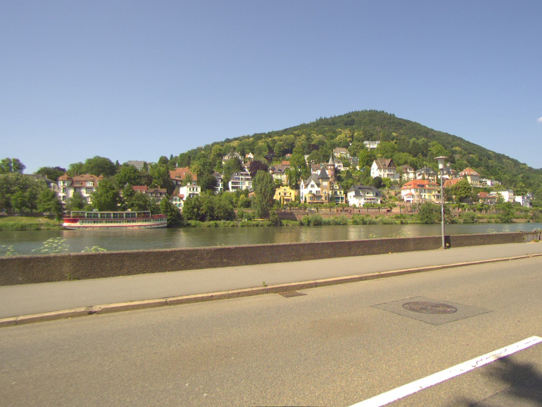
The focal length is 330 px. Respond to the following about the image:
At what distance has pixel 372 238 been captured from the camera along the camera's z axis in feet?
41.8

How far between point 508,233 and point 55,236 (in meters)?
20.6

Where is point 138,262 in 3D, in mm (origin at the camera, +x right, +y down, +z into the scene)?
(-3416, 1461, 8795)

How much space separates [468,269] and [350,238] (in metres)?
4.02

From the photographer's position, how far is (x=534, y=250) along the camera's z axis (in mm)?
13067

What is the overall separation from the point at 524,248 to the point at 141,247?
15008 mm

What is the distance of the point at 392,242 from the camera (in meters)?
13.3

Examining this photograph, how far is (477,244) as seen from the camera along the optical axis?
15505 millimetres

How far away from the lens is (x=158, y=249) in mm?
8991

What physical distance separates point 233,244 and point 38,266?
15.4 ft

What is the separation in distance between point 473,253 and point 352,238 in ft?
15.4

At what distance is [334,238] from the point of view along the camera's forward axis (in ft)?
39.5

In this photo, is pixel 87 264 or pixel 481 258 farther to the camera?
pixel 481 258

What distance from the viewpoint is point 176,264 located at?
9227 mm

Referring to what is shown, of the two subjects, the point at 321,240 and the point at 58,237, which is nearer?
the point at 58,237

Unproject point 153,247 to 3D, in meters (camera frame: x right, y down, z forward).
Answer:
(-3.14, 1.14, 9.17)

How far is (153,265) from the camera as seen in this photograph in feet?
29.2

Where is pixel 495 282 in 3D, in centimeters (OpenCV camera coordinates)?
(511, 172, 731)

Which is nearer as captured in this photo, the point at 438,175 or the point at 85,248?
the point at 85,248

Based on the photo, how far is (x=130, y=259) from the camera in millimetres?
8649

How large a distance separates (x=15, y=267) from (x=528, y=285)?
11148 mm

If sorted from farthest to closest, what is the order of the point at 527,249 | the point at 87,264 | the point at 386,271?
the point at 527,249 → the point at 386,271 → the point at 87,264

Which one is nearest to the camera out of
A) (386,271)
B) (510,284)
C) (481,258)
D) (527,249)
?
(510,284)
